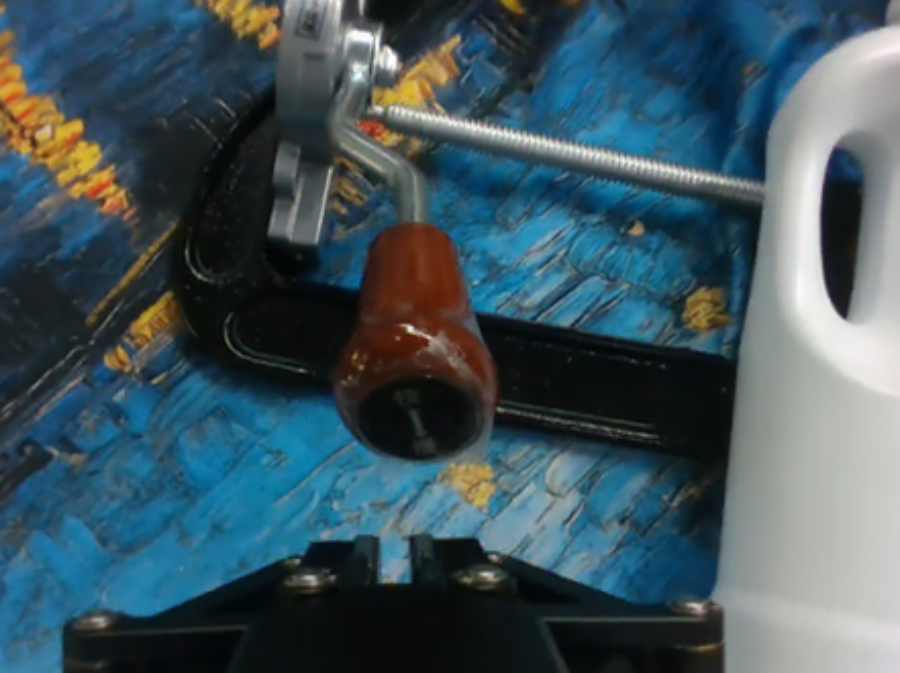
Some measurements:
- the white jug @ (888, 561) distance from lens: 29.7 cm
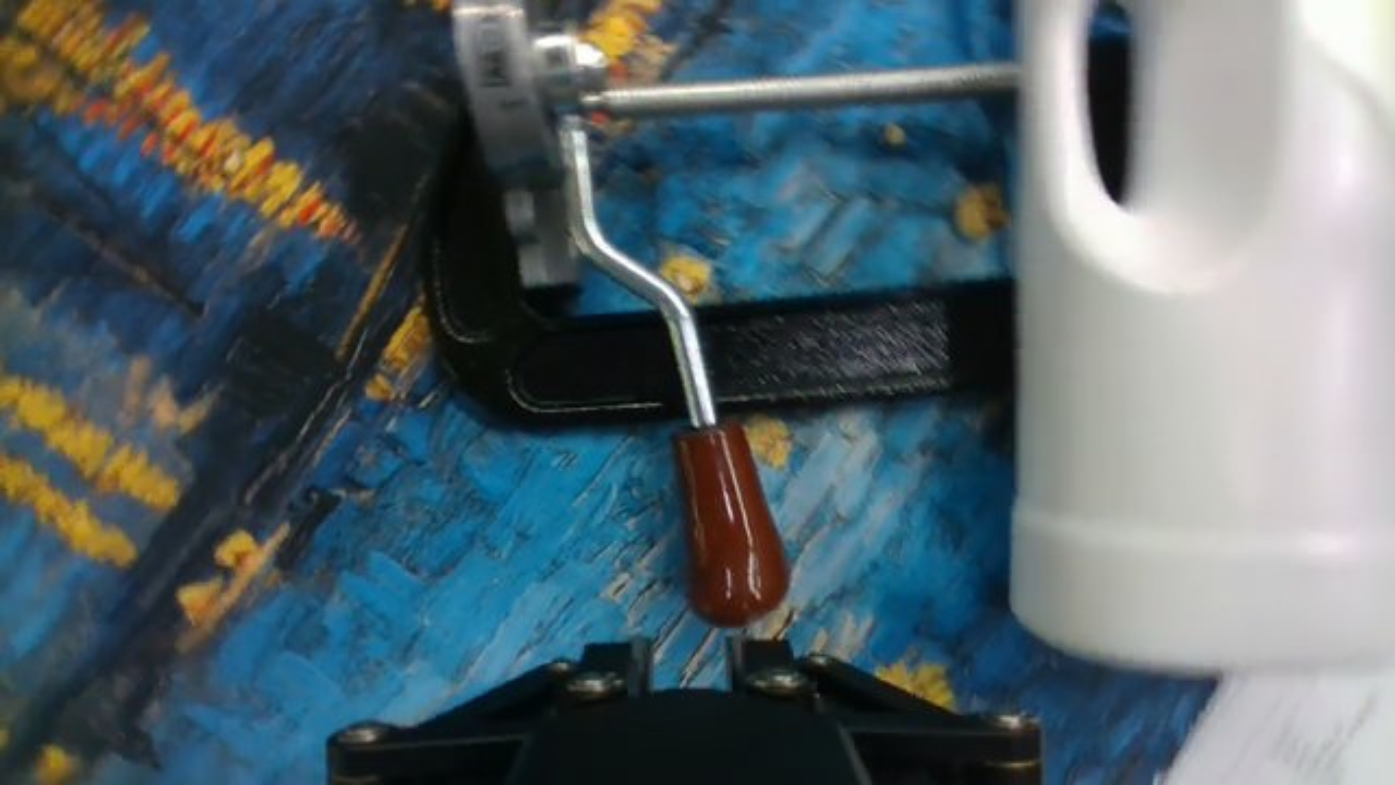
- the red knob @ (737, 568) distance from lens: 35.8 cm
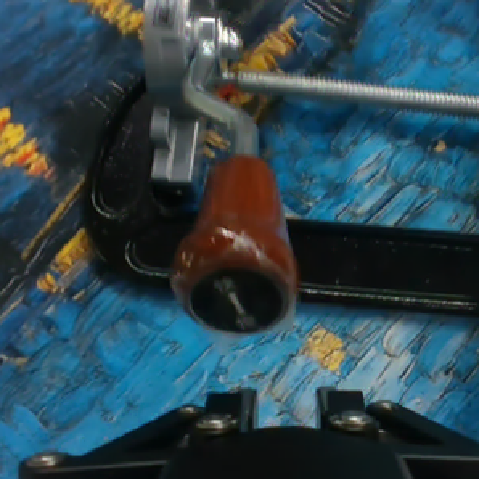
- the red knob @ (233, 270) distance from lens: 22.4 cm
